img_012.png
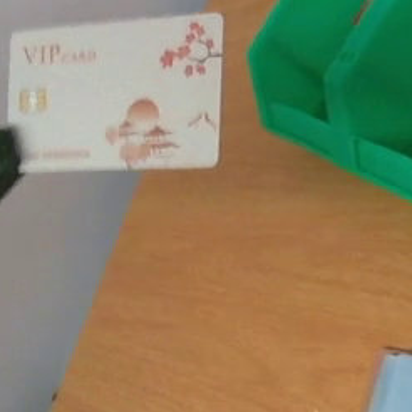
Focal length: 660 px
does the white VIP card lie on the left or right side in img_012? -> Left
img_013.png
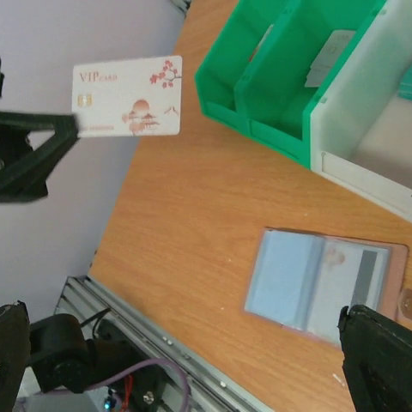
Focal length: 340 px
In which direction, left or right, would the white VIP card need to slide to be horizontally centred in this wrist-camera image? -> Right
